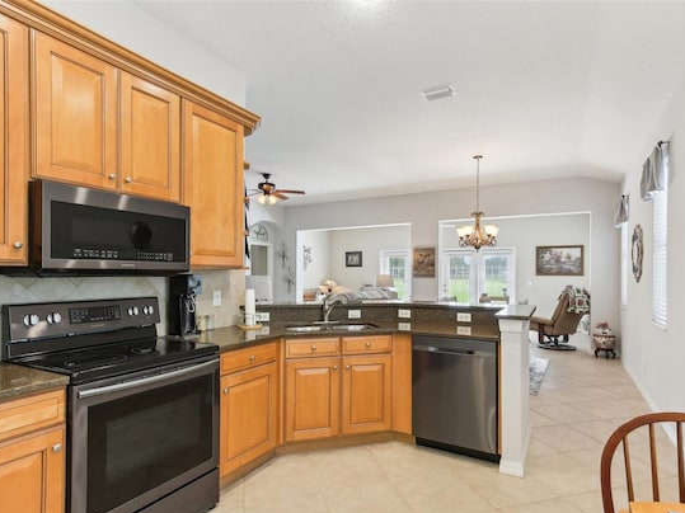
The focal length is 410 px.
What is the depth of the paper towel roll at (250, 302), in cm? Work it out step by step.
Endpoints: (249, 288), (249, 314)
Actual size ≈ 19.8 cm
Size in the image = 314 − 288 = 26 px
Depth = focal length × actual size / size in the image = 410 × 19.8 / 26 = 312.2 cm
